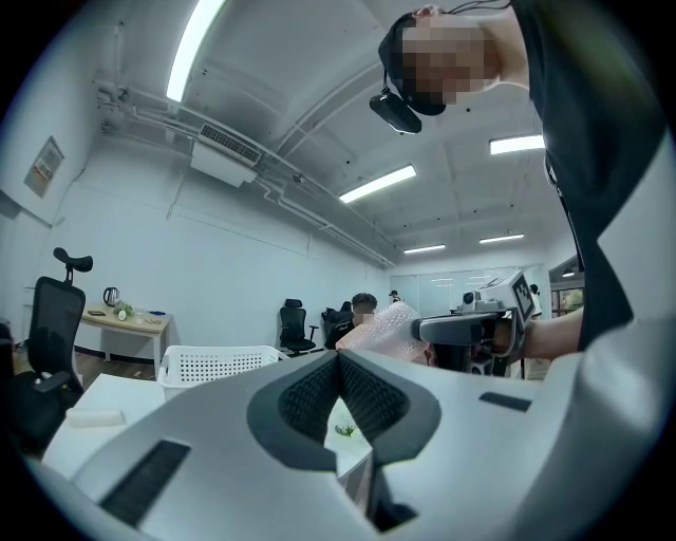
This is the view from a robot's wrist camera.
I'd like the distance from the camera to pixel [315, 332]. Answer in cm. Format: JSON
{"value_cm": 343.8}

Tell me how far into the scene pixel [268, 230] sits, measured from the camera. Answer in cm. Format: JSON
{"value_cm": 293.4}

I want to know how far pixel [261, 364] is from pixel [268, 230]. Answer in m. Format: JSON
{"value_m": 2.859}

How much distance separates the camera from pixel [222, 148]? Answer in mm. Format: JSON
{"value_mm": 1501}

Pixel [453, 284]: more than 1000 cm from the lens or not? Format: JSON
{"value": false}

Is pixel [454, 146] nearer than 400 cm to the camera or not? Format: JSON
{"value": true}

